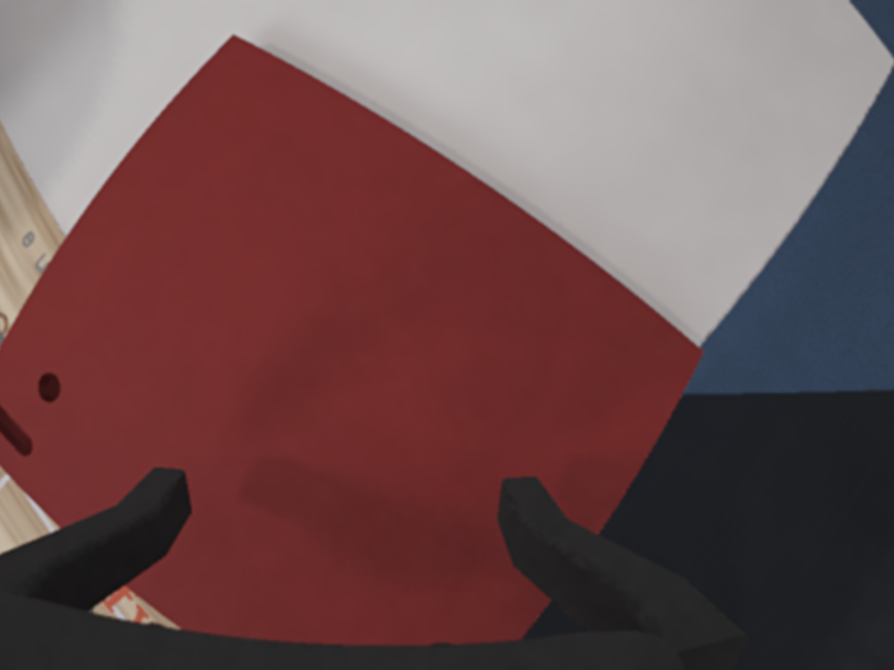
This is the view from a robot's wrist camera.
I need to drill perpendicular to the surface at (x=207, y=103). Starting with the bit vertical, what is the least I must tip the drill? 0°
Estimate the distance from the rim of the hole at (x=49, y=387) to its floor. 0.006 m
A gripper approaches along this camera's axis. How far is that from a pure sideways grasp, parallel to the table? 80°
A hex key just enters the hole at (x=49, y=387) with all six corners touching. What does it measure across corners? 0.010 m
